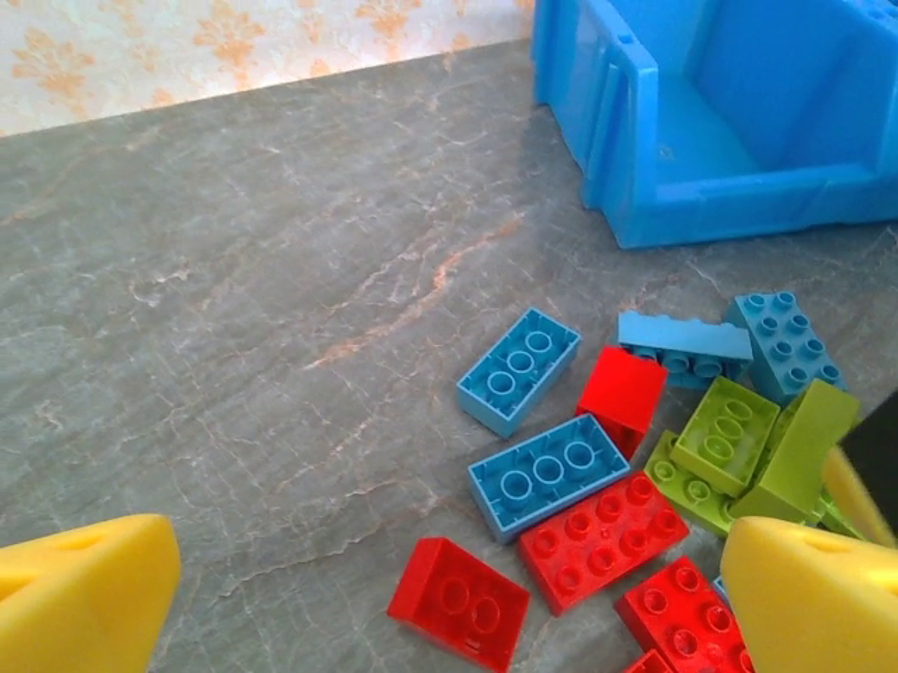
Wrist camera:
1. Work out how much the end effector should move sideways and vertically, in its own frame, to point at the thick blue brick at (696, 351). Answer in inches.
4.7 in right and 1.9 in down
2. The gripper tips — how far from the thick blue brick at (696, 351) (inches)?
8.3 in
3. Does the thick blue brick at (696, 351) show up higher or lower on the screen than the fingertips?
higher
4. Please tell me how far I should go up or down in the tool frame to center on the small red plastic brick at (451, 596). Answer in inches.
4.2 in down
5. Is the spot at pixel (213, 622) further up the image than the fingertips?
no
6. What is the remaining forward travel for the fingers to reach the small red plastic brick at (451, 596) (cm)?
7.5 cm
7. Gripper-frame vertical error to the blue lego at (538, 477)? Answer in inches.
3.3 in down
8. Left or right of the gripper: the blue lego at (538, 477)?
right
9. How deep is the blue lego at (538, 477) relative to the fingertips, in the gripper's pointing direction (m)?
0.118 m
